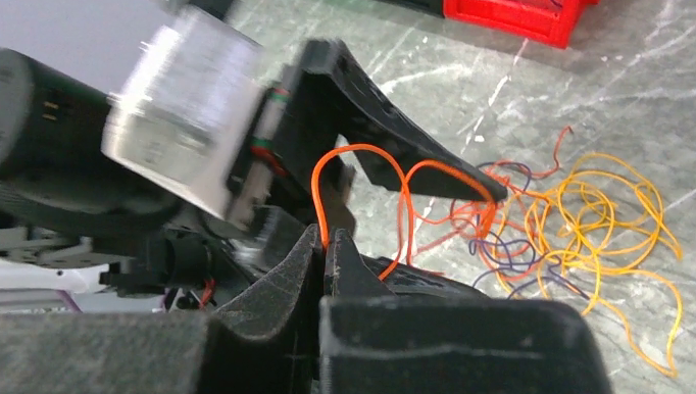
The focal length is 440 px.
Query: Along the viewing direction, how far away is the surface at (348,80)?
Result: 19.4 cm
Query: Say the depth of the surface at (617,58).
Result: 36.3 cm
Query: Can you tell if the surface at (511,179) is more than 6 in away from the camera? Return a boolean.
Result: True
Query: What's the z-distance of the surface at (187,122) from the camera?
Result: 12.3 cm
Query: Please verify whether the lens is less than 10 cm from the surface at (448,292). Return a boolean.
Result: False
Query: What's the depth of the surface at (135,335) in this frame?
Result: 3.3 cm
